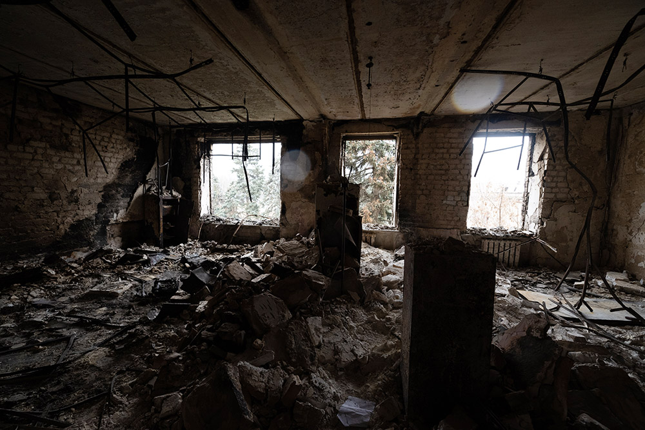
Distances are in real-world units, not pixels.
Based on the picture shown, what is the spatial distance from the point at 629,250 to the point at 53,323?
27.8 ft

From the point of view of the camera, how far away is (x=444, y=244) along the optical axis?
1.58 metres

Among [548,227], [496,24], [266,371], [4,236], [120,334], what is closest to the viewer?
[266,371]

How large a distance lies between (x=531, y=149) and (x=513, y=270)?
2.49 m

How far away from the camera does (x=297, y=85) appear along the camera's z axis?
12.1 ft

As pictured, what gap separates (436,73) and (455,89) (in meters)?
0.73

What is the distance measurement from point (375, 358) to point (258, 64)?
11.2 feet

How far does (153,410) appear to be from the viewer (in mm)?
1660

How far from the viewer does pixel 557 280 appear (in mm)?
4309

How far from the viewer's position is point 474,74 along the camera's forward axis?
10.4 ft

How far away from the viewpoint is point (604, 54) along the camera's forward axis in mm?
2672

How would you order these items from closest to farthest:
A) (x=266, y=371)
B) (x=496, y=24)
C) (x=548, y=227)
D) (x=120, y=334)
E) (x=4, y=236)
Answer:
(x=266, y=371), (x=496, y=24), (x=120, y=334), (x=4, y=236), (x=548, y=227)

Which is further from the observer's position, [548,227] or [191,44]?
[548,227]

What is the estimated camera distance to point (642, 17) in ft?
6.88

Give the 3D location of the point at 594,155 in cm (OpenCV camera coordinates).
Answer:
(507, -112, 467)

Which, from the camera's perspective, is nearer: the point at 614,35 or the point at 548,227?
the point at 614,35

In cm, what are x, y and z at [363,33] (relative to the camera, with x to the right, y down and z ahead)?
(39, -173, 238)

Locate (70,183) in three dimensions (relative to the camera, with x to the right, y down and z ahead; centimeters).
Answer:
(-483, -61, 480)

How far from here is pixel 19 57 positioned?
2.99 meters

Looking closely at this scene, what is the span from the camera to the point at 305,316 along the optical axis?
2.54 metres

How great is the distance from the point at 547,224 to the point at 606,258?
111 cm

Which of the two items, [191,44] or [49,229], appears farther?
[49,229]

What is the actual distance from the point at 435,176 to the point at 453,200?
0.62 m
